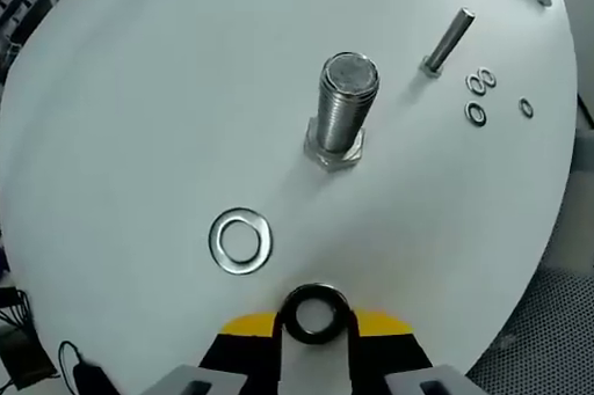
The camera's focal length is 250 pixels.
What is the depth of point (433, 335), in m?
0.123
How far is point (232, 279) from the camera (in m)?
0.125
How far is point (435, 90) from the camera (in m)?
0.140
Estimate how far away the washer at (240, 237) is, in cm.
13.6
